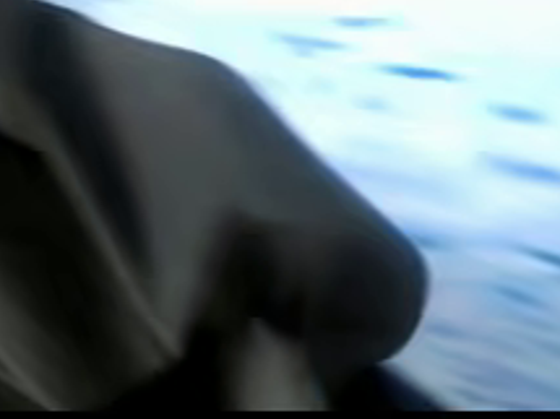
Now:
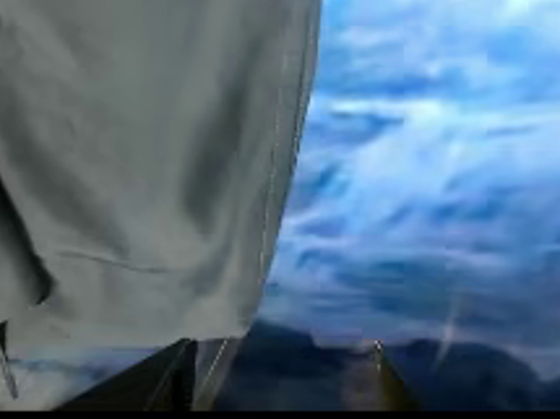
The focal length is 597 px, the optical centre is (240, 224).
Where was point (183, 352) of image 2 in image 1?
on the gripper
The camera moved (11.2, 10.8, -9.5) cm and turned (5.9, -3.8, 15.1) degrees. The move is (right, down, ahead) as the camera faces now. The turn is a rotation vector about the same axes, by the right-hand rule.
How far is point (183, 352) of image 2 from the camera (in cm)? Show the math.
Match in image 1: it moves with the camera, so can't triangulate
Estimated depth ≈ 15.5 cm
